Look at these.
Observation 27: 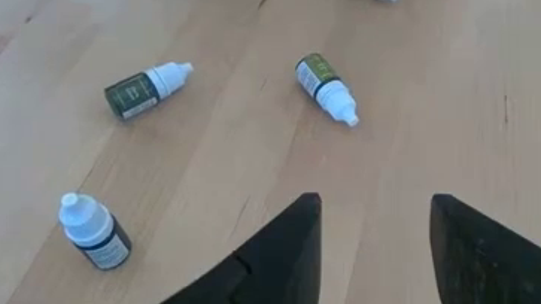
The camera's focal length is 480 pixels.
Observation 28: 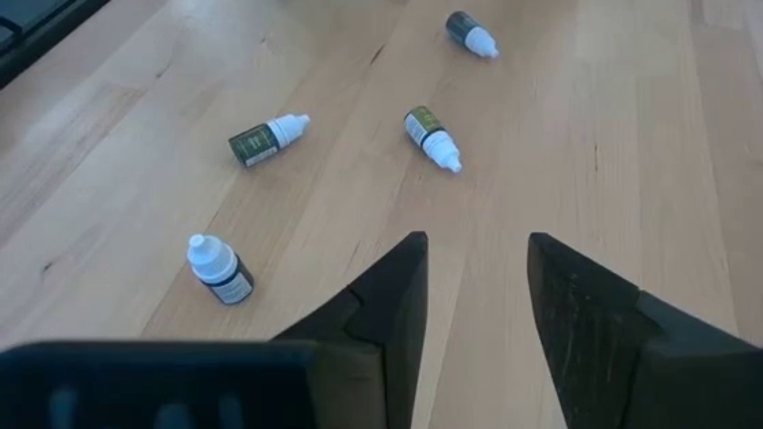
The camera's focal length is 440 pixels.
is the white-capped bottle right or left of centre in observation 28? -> left
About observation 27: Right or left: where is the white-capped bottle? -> left
